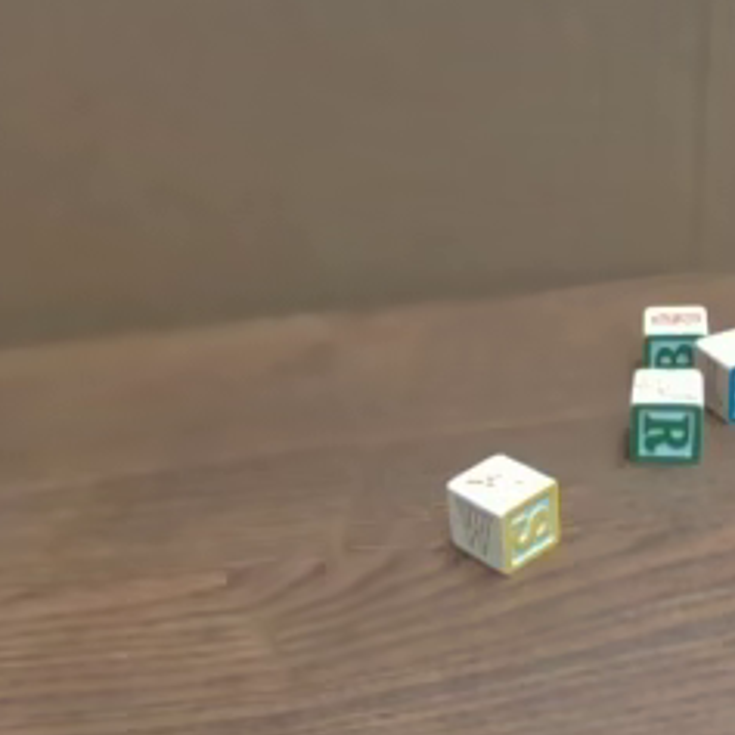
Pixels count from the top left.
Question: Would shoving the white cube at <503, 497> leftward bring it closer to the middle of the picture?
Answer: Yes

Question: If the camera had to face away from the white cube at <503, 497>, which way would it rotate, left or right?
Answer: Left

